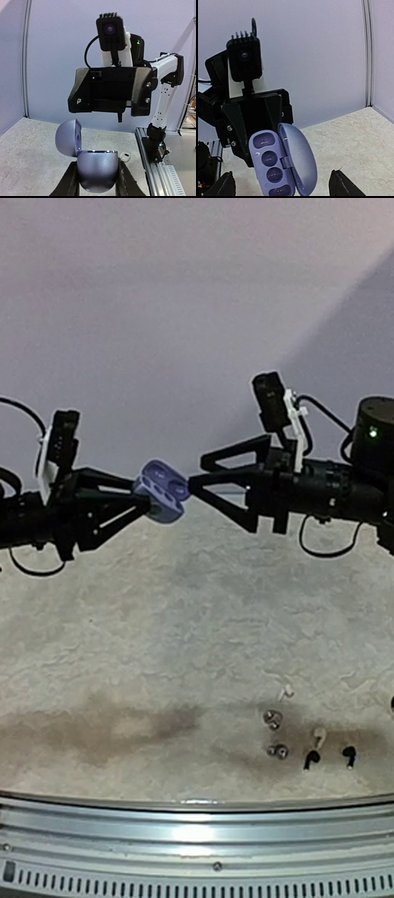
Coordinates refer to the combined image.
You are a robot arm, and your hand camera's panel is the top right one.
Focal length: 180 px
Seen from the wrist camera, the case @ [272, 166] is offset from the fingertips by 8mm to the left.
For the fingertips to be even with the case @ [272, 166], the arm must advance 30mm.
